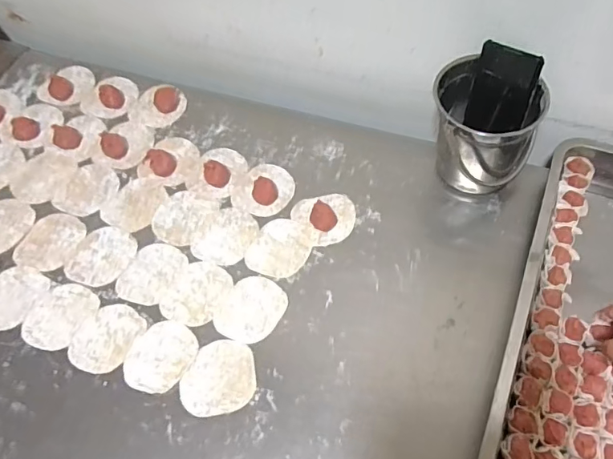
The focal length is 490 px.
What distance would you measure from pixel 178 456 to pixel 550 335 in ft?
1.355

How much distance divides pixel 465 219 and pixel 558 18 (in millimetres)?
260

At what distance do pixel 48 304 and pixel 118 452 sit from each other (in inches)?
8.08

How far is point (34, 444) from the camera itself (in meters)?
0.566

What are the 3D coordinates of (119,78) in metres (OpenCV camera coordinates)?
(-0.271, -0.227, 0.819)

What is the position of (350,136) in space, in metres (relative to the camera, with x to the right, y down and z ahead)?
(0.069, -0.136, 0.720)

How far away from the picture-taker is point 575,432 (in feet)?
1.426

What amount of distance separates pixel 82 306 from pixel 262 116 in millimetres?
343

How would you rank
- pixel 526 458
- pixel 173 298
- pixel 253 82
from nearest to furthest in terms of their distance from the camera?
pixel 526 458
pixel 173 298
pixel 253 82

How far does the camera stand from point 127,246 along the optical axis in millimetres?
673

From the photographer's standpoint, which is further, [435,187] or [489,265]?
[435,187]

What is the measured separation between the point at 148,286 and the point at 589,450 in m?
0.526

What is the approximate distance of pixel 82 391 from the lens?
586 mm

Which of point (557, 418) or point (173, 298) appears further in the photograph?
point (173, 298)

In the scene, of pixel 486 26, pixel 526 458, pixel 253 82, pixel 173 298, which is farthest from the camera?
pixel 253 82

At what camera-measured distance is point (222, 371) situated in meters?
0.563

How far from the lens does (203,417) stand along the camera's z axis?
1.775 ft

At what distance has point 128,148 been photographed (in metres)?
0.752

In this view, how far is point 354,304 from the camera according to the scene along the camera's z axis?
1.902ft

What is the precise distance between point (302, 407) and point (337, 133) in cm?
39.0

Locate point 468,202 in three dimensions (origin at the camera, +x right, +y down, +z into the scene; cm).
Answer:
(22.0, -3.7, 63.0)

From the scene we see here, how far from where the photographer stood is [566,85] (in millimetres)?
555

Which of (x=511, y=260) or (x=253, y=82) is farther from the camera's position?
(x=253, y=82)
